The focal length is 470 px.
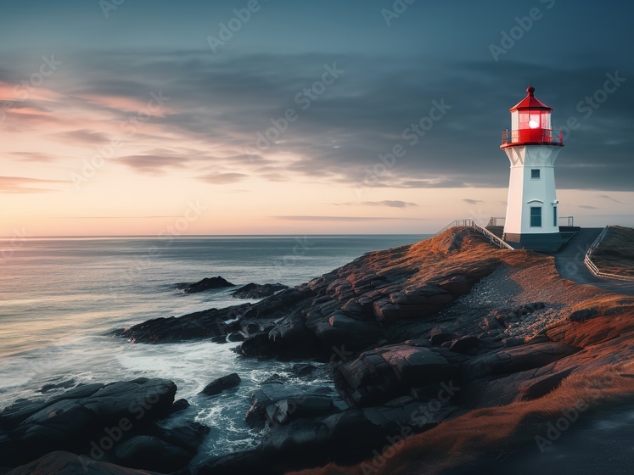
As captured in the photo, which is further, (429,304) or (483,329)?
(429,304)

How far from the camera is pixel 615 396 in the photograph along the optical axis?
11.1 metres

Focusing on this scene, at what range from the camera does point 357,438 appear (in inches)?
566

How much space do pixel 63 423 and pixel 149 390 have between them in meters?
3.21

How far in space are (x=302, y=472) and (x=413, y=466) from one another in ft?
10.4

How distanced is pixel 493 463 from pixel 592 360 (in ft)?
22.4

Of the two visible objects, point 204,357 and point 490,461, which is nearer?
point 490,461

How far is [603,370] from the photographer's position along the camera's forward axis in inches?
498

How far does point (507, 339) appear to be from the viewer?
62.5 ft

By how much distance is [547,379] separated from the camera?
13.4 meters

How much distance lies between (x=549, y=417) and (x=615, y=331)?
8113mm

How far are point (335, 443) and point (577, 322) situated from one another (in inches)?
429

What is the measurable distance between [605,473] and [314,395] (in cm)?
1080

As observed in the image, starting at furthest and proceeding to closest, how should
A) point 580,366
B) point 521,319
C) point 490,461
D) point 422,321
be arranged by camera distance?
point 422,321
point 521,319
point 580,366
point 490,461

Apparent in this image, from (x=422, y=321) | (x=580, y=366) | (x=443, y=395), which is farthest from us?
(x=422, y=321)

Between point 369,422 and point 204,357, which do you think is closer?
point 369,422

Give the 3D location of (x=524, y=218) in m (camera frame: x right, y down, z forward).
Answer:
(16.29, -1.48, 35.96)

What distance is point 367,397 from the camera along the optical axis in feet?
58.2

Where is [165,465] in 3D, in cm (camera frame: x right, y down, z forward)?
(-503, 759, 1594)

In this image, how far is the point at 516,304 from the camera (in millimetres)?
24305

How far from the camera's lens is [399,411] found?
1569 centimetres

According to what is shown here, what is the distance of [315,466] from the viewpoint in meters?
13.9

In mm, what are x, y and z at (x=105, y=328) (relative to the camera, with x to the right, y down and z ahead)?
(-17714, 7692, 40616)
